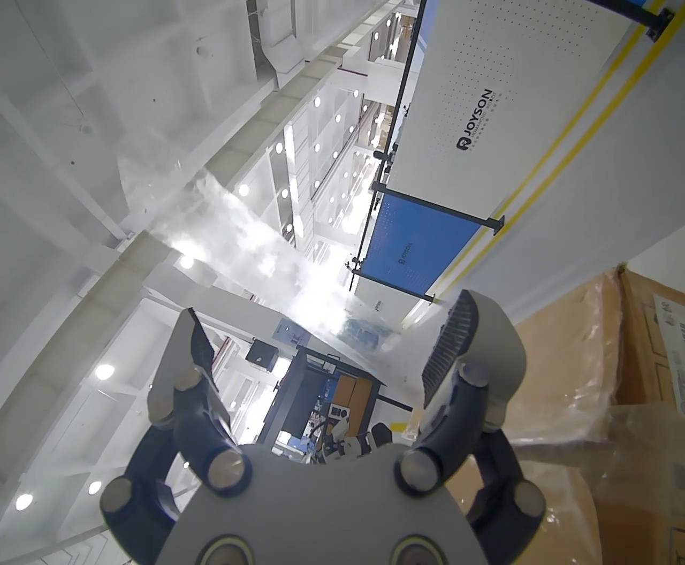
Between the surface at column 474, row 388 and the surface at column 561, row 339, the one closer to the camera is the surface at column 474, row 388.
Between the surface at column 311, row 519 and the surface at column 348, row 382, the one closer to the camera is the surface at column 311, row 519.
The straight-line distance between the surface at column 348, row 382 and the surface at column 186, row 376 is 0.977 meters.
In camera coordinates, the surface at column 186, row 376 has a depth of 0.078 meters.
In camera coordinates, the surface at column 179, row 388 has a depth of 0.075 meters.
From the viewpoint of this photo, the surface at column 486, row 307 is 0.081 meters away.
